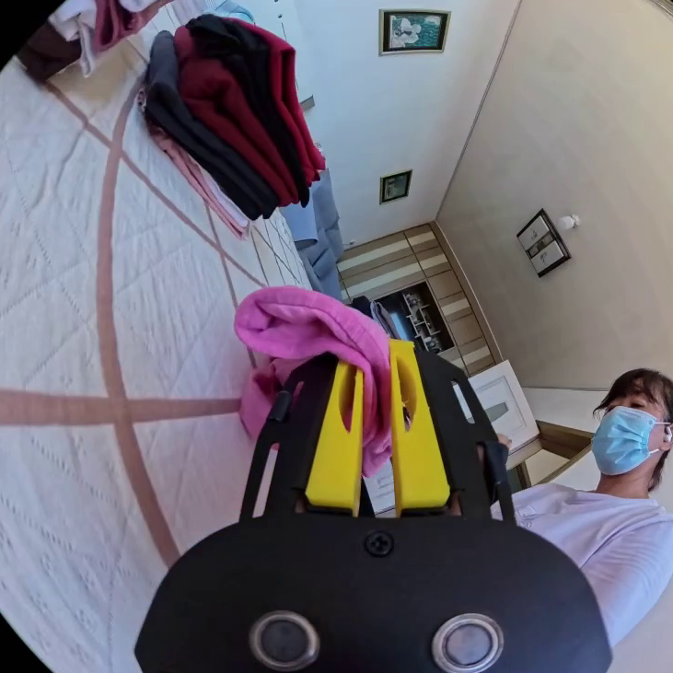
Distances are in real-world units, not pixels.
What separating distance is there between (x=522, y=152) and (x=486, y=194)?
3.048 ft

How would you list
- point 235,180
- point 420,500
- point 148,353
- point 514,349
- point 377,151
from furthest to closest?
1. point 514,349
2. point 377,151
3. point 235,180
4. point 148,353
5. point 420,500

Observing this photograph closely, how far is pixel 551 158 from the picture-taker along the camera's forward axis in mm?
1514

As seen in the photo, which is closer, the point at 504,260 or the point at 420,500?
the point at 420,500

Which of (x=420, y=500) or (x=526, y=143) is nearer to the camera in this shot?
(x=420, y=500)

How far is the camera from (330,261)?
390.8cm

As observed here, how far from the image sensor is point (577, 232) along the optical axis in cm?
161.1

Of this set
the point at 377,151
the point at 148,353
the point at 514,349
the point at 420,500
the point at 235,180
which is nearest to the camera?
the point at 420,500

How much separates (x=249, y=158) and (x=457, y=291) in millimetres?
4662

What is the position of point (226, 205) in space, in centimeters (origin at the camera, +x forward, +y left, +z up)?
(35.1, 17.1, 19.8)

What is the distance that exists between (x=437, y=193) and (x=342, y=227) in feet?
5.518

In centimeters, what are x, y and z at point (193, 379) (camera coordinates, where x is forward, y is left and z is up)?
(17.7, 10.7, -3.1)

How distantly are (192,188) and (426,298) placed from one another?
185.33 inches

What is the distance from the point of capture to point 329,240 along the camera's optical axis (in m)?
3.544

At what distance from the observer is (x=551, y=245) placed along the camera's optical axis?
6.402 ft

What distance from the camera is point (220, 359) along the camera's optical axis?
0.227 m

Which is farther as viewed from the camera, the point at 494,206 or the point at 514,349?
the point at 514,349

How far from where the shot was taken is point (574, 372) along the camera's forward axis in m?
2.266

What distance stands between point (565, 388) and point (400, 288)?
124.23 inches

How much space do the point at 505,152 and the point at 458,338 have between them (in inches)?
120.67

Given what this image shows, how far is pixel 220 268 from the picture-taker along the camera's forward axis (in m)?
0.301

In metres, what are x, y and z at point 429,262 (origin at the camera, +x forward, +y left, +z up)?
(4.438, -1.682, 1.371)

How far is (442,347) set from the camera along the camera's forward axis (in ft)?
14.539
